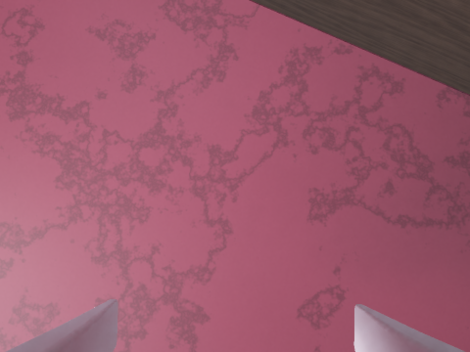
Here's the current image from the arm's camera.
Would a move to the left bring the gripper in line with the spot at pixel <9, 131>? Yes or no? Yes
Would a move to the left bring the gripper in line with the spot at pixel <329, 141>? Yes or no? No
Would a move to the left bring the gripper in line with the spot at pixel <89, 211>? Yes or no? Yes
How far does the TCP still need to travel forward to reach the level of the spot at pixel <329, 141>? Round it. 9 cm
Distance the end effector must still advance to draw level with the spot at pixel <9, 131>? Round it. 10 cm
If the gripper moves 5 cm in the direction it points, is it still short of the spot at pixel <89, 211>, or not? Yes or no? Yes
